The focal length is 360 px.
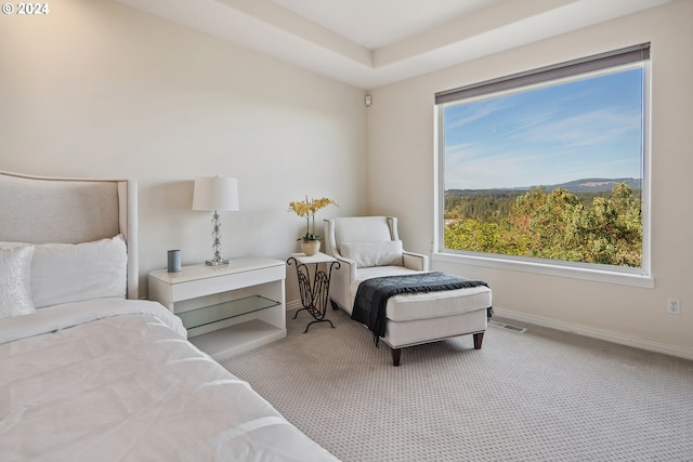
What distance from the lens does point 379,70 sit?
3.80 m

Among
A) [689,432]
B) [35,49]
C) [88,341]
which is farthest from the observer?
[35,49]

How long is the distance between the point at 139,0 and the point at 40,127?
1.09m

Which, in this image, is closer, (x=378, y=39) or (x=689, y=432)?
(x=689, y=432)

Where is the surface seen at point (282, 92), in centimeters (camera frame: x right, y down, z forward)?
(-64, -138, 353)

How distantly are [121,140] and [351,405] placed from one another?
237 cm

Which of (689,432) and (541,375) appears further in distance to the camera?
(541,375)

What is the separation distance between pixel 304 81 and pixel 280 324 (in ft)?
8.09

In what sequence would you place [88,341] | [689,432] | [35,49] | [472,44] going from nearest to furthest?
[88,341] → [689,432] → [35,49] → [472,44]

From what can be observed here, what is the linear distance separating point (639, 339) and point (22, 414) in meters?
3.64

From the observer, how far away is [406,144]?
13.6 feet

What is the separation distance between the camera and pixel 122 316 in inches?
69.2

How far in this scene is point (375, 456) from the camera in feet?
5.32

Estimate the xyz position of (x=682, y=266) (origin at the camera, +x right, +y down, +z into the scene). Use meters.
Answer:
(2.43, 0.26, 2.57)

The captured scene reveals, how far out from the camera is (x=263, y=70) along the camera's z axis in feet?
11.1

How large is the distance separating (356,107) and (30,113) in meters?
3.09

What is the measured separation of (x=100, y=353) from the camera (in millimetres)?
1347

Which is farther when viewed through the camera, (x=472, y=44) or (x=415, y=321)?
(x=472, y=44)

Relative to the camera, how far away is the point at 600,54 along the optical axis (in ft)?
9.40

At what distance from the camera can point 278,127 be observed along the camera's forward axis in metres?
3.52

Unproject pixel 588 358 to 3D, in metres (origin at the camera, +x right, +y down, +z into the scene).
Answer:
(1.75, 0.93, 2.58)

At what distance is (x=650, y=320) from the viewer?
271 centimetres

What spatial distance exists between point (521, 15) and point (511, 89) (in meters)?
0.75
